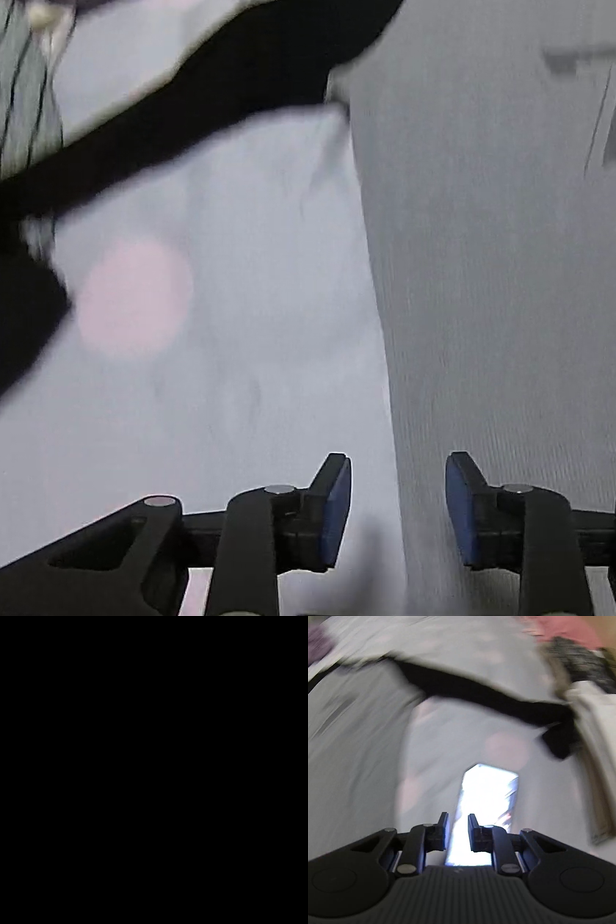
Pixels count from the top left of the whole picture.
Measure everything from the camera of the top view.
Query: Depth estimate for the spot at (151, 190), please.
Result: 30.8cm.
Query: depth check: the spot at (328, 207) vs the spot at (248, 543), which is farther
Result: The spot at (328, 207).
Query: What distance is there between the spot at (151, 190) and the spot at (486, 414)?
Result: 22.0cm.
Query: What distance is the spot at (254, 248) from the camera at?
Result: 28.1cm.
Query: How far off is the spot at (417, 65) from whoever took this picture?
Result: 32.4cm.
